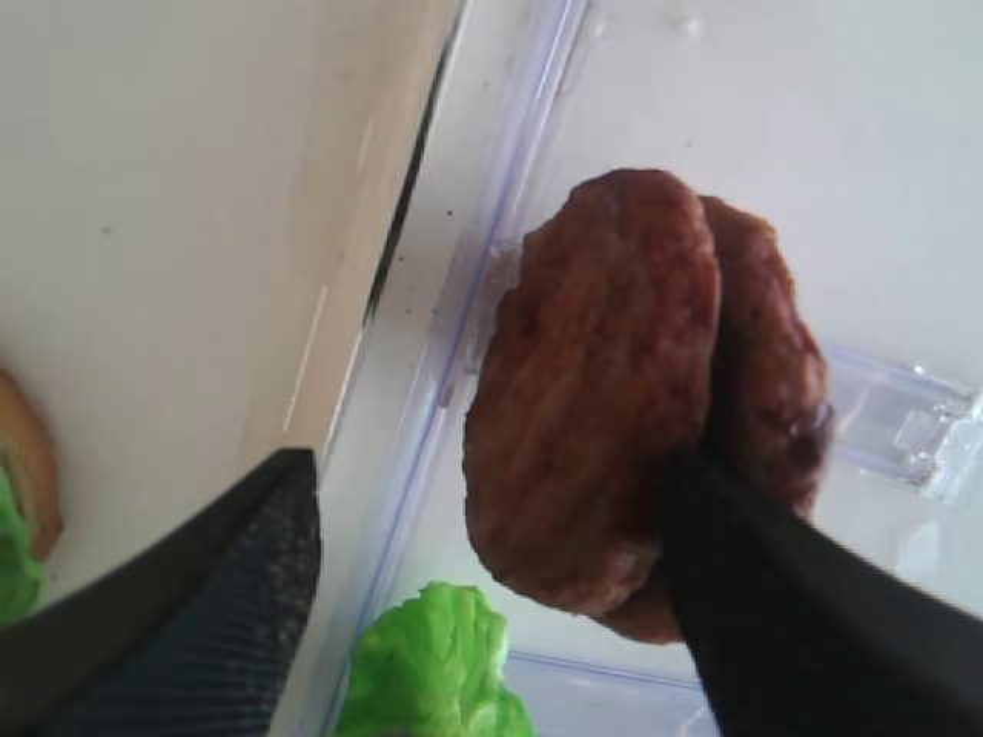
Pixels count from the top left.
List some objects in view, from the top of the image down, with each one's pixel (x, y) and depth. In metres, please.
1. clear plastic container: [850, 128]; 0.197 m
2. brown meat patty: [647, 321]; 0.119 m
3. brown bread bun: [26, 450]; 0.184 m
4. green lettuce: [22, 576]; 0.187 m
5. green lettuce: [432, 665]; 0.217 m

